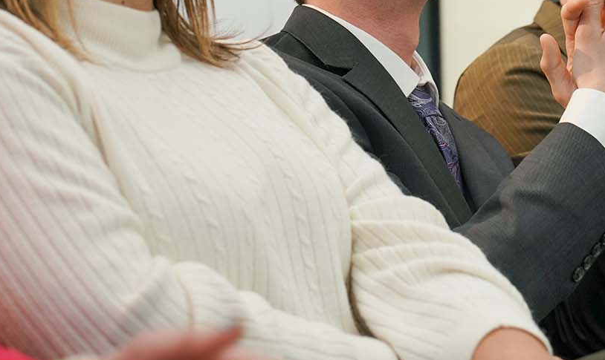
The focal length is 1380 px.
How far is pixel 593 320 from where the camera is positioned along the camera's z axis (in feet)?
5.57

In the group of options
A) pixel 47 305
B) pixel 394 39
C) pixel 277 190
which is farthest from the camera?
pixel 394 39

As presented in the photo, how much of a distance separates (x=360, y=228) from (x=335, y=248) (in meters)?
0.05

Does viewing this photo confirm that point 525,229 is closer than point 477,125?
Yes

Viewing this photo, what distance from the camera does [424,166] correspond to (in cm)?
176

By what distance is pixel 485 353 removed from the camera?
1184mm

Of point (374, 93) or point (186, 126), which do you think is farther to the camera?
point (374, 93)

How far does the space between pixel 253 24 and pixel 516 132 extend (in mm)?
2873

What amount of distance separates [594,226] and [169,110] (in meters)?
0.49

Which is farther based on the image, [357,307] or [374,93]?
[374,93]

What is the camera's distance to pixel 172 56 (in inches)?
56.6

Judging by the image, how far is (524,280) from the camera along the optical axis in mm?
1452

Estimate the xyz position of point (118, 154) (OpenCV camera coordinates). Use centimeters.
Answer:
(-16, -2, 122)

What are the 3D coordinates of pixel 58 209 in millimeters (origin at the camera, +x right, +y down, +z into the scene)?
(-189, 23, 1102)

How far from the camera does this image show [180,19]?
1.49 m

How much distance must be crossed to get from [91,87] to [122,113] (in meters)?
0.04

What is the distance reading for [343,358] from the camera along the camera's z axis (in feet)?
3.81

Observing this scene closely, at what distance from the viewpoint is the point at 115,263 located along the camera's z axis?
1102 mm

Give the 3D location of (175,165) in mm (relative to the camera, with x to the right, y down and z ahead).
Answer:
(-112, -13, 1249)

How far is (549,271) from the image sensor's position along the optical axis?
4.84 ft

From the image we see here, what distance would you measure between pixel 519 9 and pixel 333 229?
4.10 m

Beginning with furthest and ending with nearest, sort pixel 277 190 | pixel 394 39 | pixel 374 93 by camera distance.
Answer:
pixel 394 39, pixel 374 93, pixel 277 190

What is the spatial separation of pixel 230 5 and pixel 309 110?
358 centimetres
